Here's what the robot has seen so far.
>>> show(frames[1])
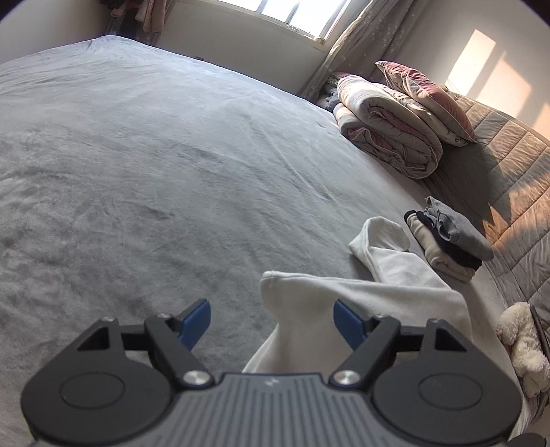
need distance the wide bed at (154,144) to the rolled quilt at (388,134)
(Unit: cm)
~97 cm
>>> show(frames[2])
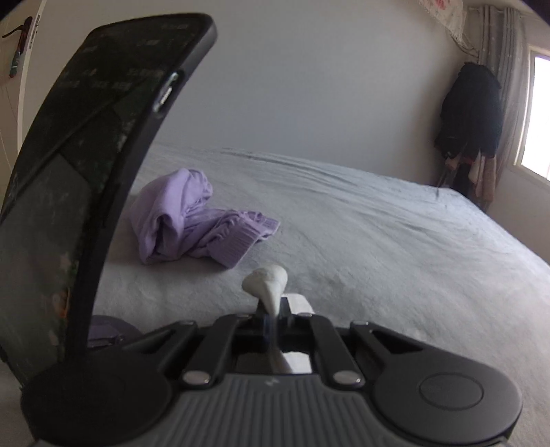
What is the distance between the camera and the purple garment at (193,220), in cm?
~25 cm
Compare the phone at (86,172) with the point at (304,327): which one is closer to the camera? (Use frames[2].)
the phone at (86,172)
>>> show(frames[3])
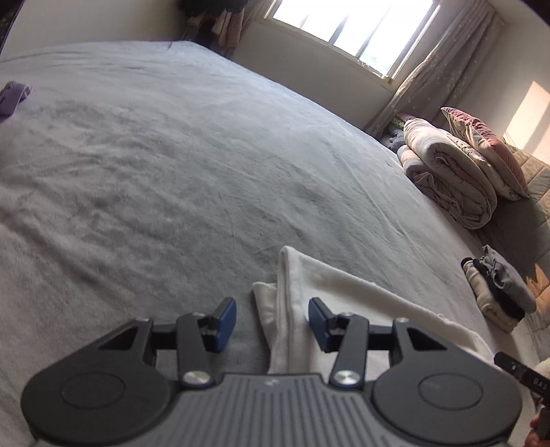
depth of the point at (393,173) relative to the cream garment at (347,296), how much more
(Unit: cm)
~65 cm
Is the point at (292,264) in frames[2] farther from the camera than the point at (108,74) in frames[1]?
no
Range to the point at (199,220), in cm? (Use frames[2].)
~25 cm
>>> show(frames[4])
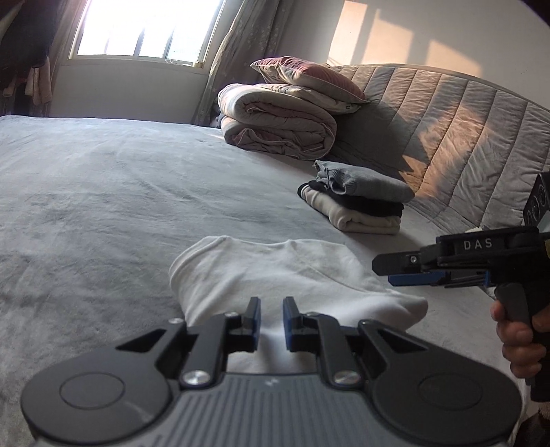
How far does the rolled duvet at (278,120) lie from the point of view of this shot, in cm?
~100 cm
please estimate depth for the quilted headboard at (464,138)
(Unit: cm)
~67 cm
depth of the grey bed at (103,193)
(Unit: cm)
~35 cm
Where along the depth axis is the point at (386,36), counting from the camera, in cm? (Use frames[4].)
~102 cm
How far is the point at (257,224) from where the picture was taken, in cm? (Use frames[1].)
~32 cm
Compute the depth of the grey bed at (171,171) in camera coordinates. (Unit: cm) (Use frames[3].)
~25 cm
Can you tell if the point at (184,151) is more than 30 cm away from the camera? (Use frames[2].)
yes
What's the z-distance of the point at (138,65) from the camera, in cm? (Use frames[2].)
~6 cm
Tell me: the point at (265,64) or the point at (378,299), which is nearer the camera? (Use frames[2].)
the point at (378,299)
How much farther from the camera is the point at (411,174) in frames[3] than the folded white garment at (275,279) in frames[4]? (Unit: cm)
78 cm
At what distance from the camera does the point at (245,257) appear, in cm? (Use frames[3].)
~22 cm
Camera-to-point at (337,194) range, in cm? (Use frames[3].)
~42 cm
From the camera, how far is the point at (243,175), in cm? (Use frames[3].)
~32 cm
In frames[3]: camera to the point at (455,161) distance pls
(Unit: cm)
~85 cm
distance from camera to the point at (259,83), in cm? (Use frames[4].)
~215 cm
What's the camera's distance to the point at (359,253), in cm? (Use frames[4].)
~42 cm
